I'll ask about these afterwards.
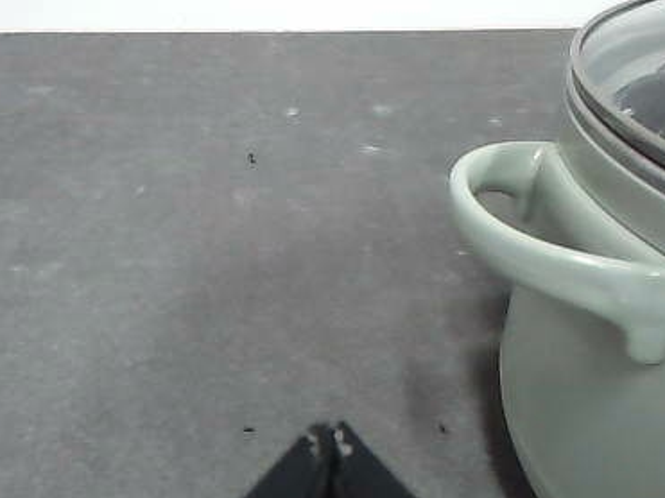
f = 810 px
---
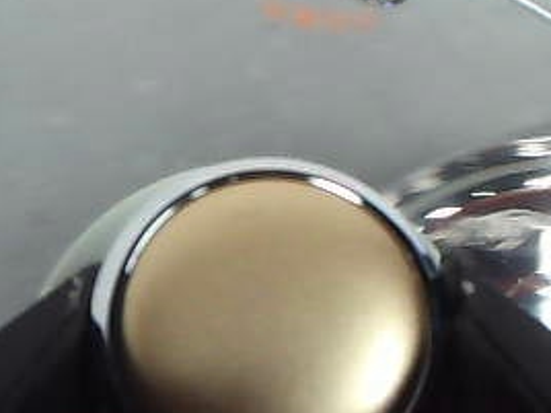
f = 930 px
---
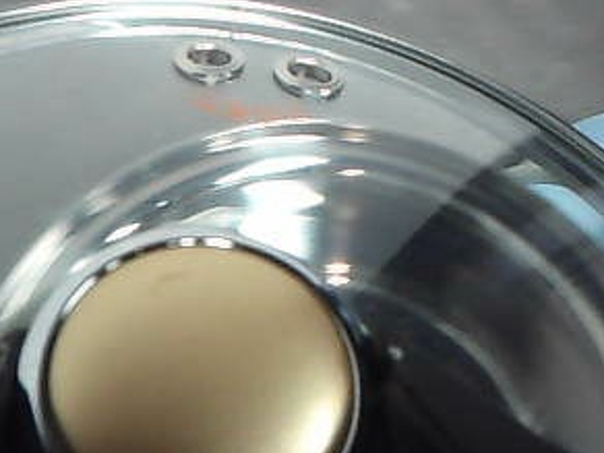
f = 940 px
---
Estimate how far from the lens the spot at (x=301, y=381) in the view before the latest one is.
10.4 cm
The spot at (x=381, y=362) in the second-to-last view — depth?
10.5 cm
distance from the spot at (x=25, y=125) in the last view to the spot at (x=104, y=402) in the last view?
8.3 cm
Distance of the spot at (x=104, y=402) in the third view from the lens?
10.5 cm
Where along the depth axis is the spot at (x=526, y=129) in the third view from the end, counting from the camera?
55.2 cm
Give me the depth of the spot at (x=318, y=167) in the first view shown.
50.1 cm
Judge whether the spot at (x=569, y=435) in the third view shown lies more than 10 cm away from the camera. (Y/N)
Y
